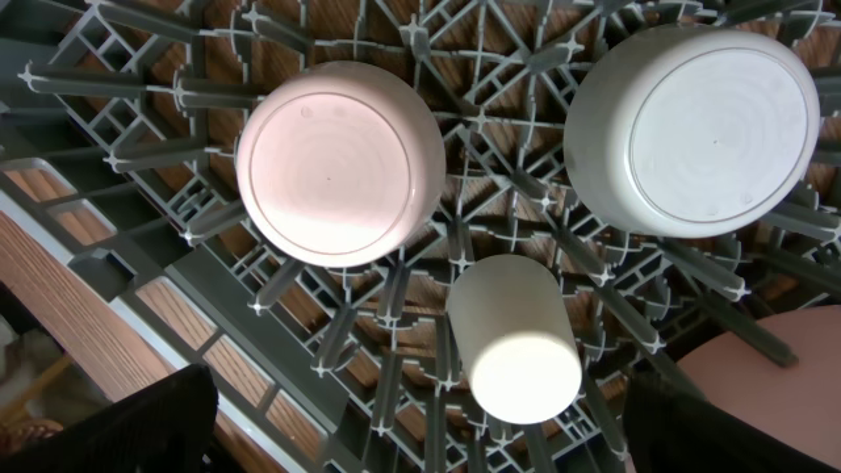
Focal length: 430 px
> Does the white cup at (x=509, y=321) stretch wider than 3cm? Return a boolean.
True
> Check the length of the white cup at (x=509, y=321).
About 10cm
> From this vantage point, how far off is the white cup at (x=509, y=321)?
About 22cm
